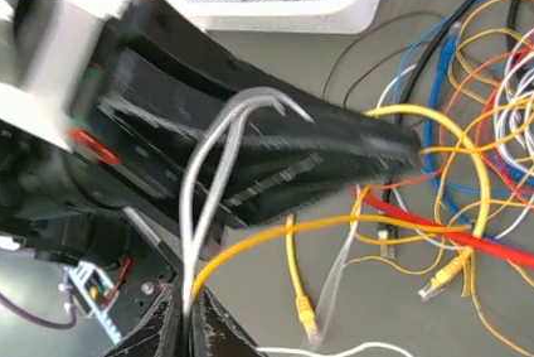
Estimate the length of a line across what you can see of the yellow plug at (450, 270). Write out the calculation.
True span ≈ 5.5 cm
Opposite edges: (420, 298), (473, 250)
Span in the image = sqrt((473 - 420)^2 + (298 - 250)^2) = 72 px
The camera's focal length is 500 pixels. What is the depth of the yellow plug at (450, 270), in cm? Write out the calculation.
Distance from the camera = focal length * true span / span in the image = 500 * 5.5 / 72 = 38.2 cm
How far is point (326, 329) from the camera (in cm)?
44.9
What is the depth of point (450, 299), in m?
0.398
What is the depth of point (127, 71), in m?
0.171
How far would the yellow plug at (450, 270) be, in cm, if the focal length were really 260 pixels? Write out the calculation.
Distance from the camera = focal length * true span / span in the image = 260 * 5.5 / 72 = 19.9 cm
